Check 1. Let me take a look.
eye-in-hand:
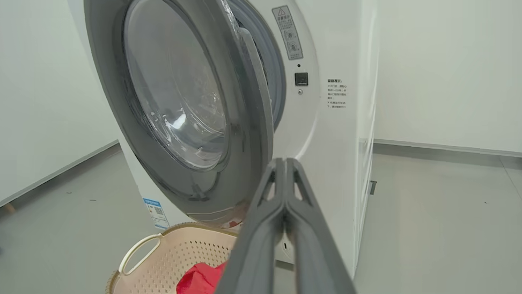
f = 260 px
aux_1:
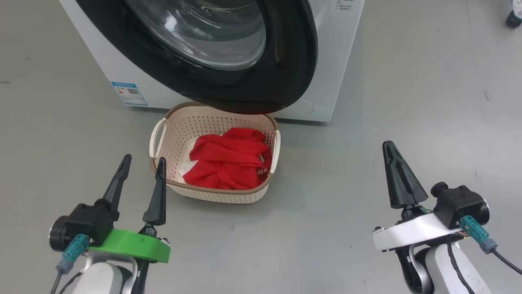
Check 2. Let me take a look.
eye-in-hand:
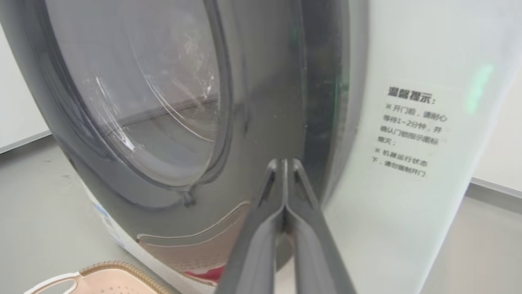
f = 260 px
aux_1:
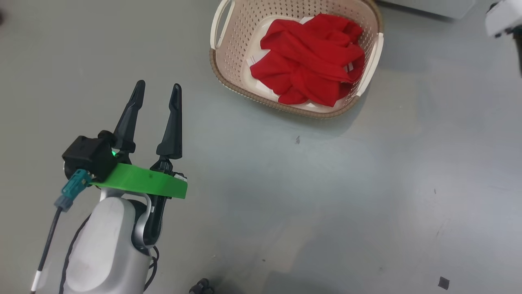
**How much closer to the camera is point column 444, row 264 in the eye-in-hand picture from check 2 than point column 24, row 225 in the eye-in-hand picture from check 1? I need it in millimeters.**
403 millimeters.

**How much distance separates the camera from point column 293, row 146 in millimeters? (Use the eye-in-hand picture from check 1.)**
Around 500 millimeters.

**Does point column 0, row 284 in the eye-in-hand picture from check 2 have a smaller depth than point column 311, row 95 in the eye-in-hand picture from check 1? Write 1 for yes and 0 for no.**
0

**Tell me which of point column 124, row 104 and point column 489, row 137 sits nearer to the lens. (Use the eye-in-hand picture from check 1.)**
Point column 124, row 104.

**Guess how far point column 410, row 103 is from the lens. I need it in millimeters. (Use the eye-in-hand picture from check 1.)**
Around 982 millimeters.

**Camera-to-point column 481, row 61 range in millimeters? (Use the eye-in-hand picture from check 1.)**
Around 817 millimeters.

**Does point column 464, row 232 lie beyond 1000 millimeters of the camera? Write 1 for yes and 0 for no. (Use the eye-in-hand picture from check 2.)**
0

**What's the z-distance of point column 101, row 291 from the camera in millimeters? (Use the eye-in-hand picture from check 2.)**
Around 437 millimeters.

